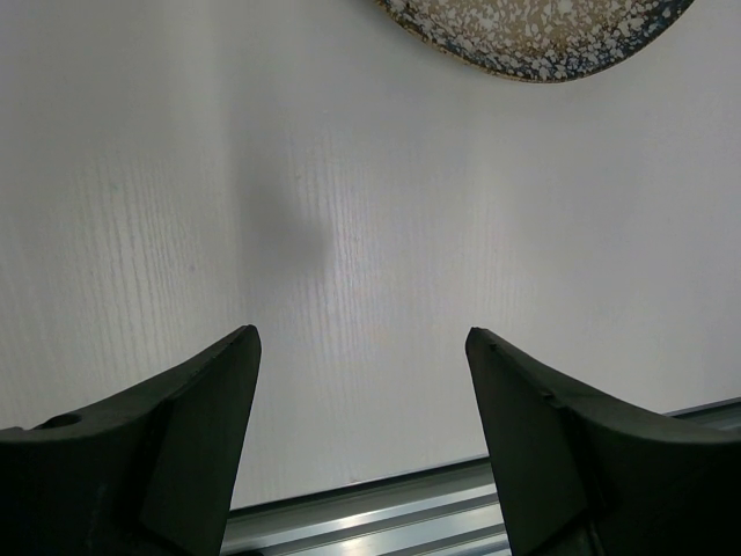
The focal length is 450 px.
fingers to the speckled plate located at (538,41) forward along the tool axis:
18.4 cm
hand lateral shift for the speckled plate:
right 9.4 cm
